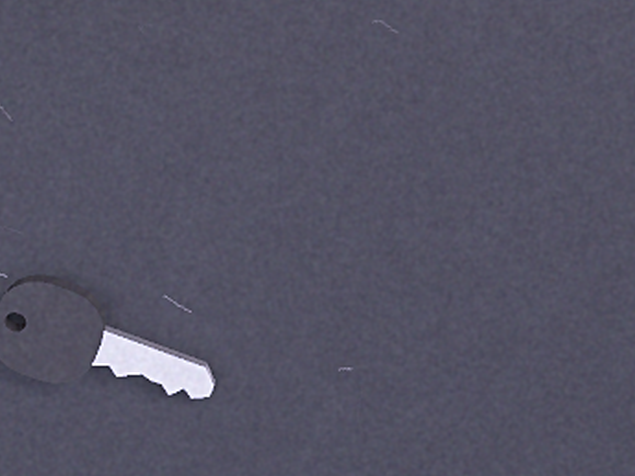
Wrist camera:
Along the viewing direction, how far away is the key seen at (81,340)?
roughly 20.3 cm
Find the distance between pixel (323,37) and the camera.
roughly 18.6 cm
Guess how far pixel (503,230) is from the lens.
roughly 20.0 cm
pixel (433,278) further than 10 cm from cam
yep
Checking: how far is pixel (424,221) from my camera right now?
roughly 19.9 cm
Quick one: depth of pixel (418,56)?
roughly 18.7 cm
Tell me how far into the scene pixel (238,166) sits, measured from the camera.
roughly 19.4 cm
